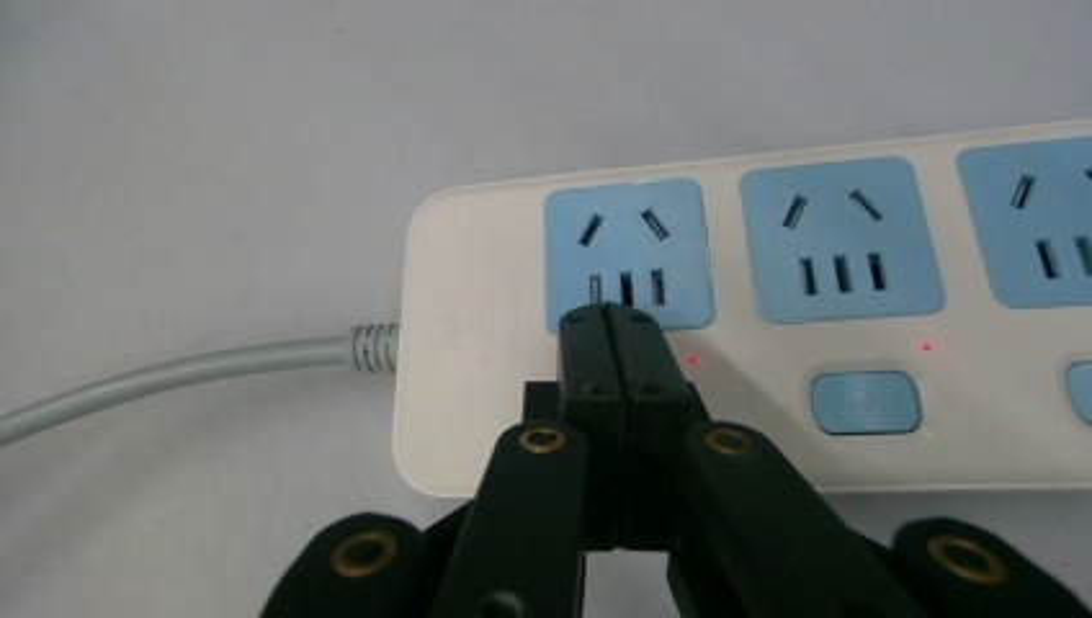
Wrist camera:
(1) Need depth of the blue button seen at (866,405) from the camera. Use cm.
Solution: ~10.0 centimeters
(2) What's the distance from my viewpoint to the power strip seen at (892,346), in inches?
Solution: ~4.0 inches
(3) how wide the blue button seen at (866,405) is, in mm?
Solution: ~11 millimeters
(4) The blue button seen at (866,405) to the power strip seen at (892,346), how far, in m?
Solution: ~0.012 meters
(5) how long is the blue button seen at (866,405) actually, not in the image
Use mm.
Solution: ~18 millimeters
